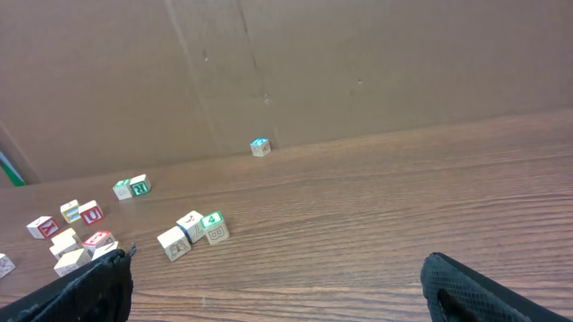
1. the number block at 213,224 less than 700 millimetres from the end effector fingertips
Return a boolean.
True
